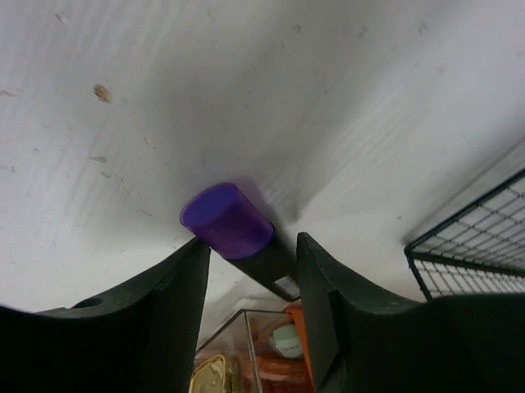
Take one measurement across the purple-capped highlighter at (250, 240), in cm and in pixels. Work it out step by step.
Real span ≈ 2.5 cm
Opposite edges: (232, 263), (267, 219)
Span in the image = √((267 − 232)² + (263 − 219)²) = 56 px
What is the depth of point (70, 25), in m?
0.080
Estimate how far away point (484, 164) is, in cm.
15.6
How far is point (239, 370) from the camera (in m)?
0.192
